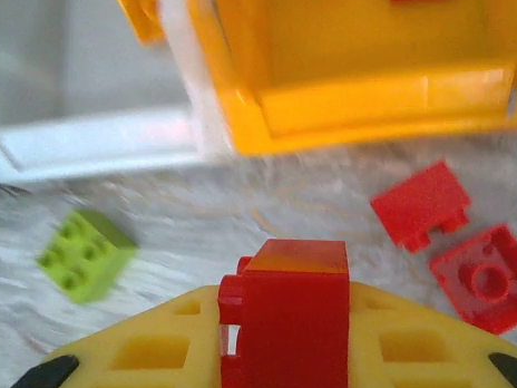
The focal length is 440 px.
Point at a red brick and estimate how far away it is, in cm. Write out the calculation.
Location: (298, 317)
Opposite edges: (221, 324), (349, 324)
Size in pixels = 349 − 221 = 128 px
Physical size ≈ 2.2 cm
Depth = focal length × physical size ÷ size in pixels = 440 × 2.2 ÷ 128 = 7.6 cm
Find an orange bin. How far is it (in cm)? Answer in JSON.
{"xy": [388, 104], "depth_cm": 16.1}
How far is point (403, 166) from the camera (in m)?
0.193
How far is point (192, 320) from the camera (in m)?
0.074
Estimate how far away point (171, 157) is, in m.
0.185
